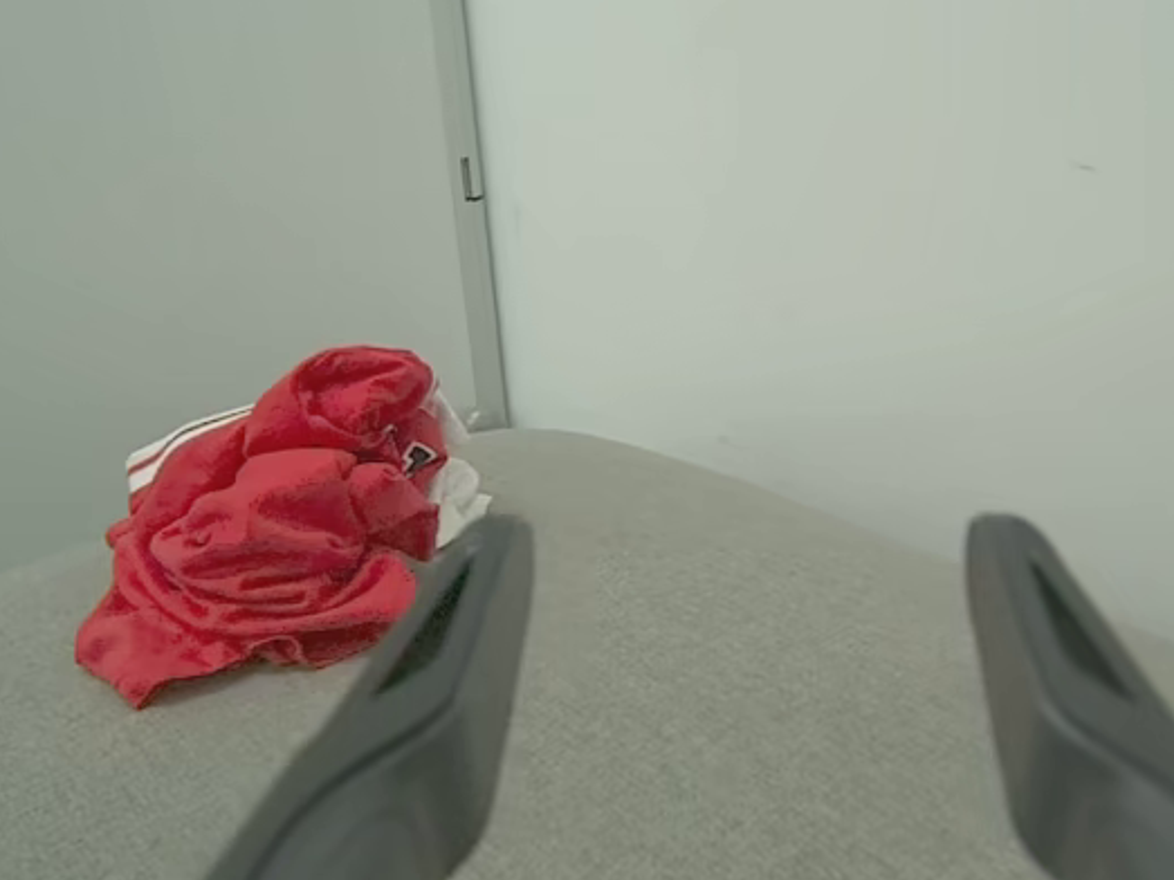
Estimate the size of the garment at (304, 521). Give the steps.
Physical size ≈ 16.5 cm
Endpoints: (77, 643), (449, 444)
Size in pixels = √((449 − 77)² + (643 − 444)²) = 422 px
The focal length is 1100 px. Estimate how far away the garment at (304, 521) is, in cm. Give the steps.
Distance = focal length × physical size ÷ size in pixels = 1100 × 16.5 ÷ 422 = 43.0 cm
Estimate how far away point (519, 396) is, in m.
0.983
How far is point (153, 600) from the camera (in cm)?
40.7
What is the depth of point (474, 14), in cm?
87.5
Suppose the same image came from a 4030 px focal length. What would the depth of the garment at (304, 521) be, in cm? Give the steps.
Distance = focal length × physical size ÷ size in pixels = 4030 × 16.5 ÷ 422 = 157.6 cm
